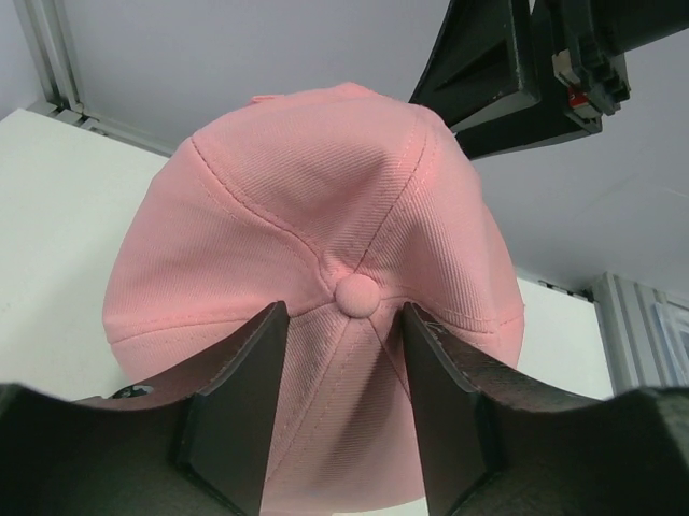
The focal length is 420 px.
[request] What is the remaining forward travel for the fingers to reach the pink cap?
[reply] 21 mm
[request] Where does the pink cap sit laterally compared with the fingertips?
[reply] Left: 4 mm
